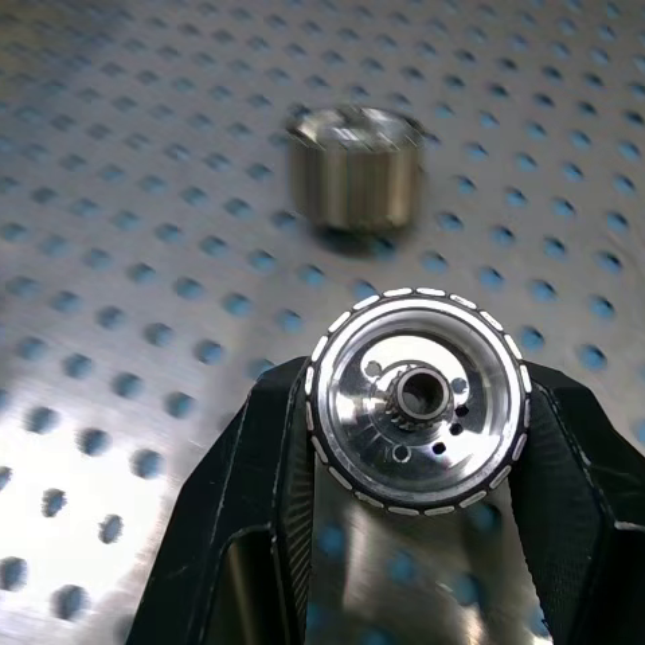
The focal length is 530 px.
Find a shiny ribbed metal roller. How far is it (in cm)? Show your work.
Location: (419, 386)
Edge pixels: (417, 289), (417, 513)
Span in pixels = 513 - 289 = 224 px
Actual span ≈ 3.7 cm
Depth = focal length × actual span / span in pixels = 530 × 3.7 / 224 = 8.8 cm
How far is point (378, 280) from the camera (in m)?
0.146
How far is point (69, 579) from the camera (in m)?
0.111
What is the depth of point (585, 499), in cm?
6.4
